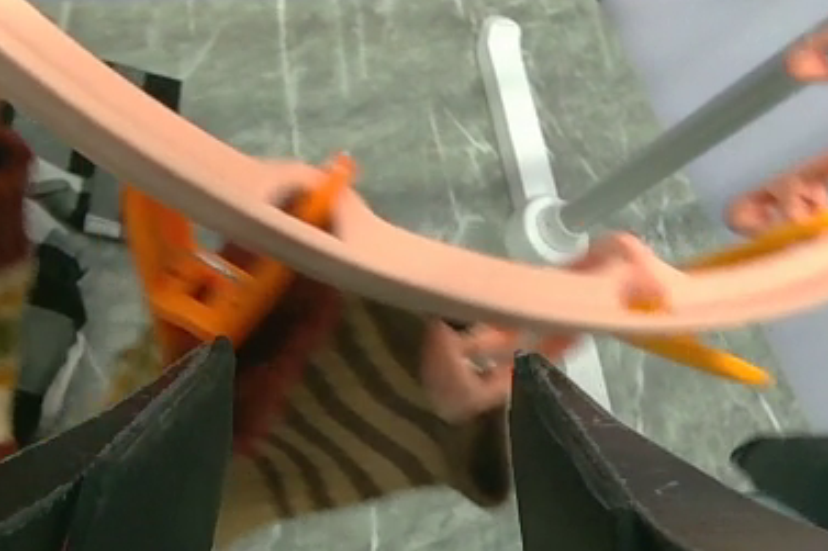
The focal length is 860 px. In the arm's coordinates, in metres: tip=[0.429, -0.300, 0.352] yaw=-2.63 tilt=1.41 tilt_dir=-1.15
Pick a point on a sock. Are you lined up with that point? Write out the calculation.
Sock: at (337, 426)
Where the gripper would land if lowered vertically: (371, 368)
Error right in the image ≈ 0.006 m, after correcting for the viewing angle (in raw pixels, the point is left of the landing spot)
Error up in the image ≈ -0.001 m
Image right, in the arm's axes = (cos(yaw), sin(yaw)) = (cos(-2.63), sin(-2.63)) = (-0.872, -0.490)
Image up, in the arm's axes = (-sin(yaw), cos(yaw)) = (0.490, -0.872)
Move = error right × image right + error up × image up = 0.006 × (-0.872, -0.490) + (-0.001) × (0.490, -0.872) = (-0.006, -0.002) m
Goal = tip + move = (0.429, -0.300) + (-0.006, -0.002) = (0.423, -0.302) m
Distance to move = √((-0.006)² + (-0.002)²) = 0.006 m
Lined up (within 0.02 m)? 0.006 < 0.02, so yes
